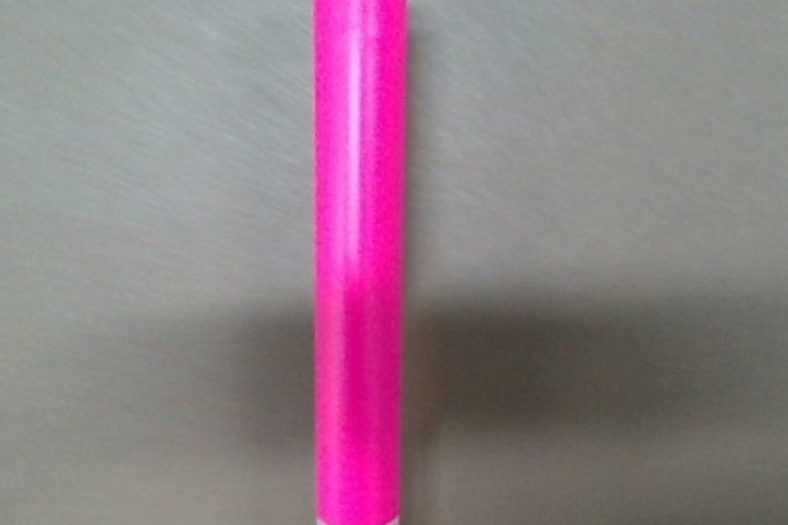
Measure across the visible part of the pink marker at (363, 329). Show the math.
Actual span: about 1.4 cm
Opposite edges: (316, 329), (401, 329)
Span in pixels = 401 - 316 = 85 px
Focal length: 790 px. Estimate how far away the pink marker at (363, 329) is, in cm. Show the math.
Depth = focal length * actual span / span in pixels = 790 * 1.4 / 85 = 13.0 cm
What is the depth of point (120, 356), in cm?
15.4
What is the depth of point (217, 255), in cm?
15.0
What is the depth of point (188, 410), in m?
0.157
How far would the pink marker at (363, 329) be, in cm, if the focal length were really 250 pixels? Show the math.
Depth = focal length * actual span / span in pixels = 250 * 1.4 / 85 = 4.1 cm
